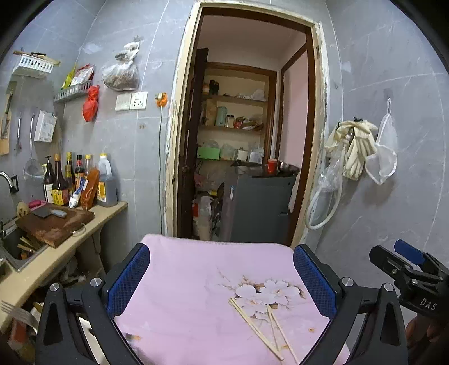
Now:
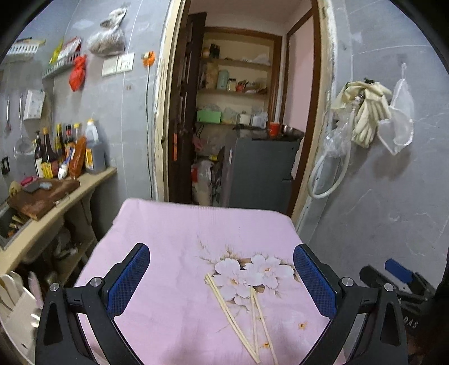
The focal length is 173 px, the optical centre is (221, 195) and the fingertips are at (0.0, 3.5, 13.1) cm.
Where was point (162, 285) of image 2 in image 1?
[194, 308]
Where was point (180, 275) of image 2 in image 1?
[208, 300]
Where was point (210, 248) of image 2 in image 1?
[229, 277]
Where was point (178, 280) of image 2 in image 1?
[207, 303]
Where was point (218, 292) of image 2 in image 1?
[242, 310]
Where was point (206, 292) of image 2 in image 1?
[231, 311]
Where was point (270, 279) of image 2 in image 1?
[281, 298]
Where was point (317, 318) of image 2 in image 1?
[322, 323]
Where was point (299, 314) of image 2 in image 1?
[307, 322]
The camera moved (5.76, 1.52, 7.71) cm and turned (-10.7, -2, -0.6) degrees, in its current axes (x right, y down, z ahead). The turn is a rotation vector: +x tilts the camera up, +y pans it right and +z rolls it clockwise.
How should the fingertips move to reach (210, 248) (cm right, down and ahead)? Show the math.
Same point in image 1: (229, 277)
Lens distortion: small
Without the rotation = (229, 277) rotated by (10.7, 2, 0.6) degrees = (234, 240)
Parallax in x = 234 - 210 = 24 px
Pixels from centre = 234 - 221 = 13 px
Depth = (focal length · move right - pixels from centre · move ahead) / parallax = (173 · 5.76 - 13 · 7.71) / 24 = (996.48 - 100.23) / 24 = 896.25 / 24 = 37.3 cm
Right of the camera ≈ -2.6 cm
Down from the camera ≈ 11.6 cm
Offset = (right, down, depth) - fingertips = (-2.6, 11.6, 37.3) - (0.0, 3.5, 13.1) = (-2.6, 8.1, 24.2) cm
Between the fingers? no
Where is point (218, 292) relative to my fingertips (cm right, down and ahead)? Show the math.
Same point in image 1: (242, 310)
Lens distortion: too large to triangulate
Depth ≈ 26.8 cm
Right of the camera ≈ -0.6 cm
Down from the camera ≈ 16.7 cm
Offset = (right, down, depth) - fingertips = (-0.6, 16.7, 26.8) - (0.0, 3.5, 13.1) = (-0.6, 13.2, 13.7) cm
Between the fingers? no
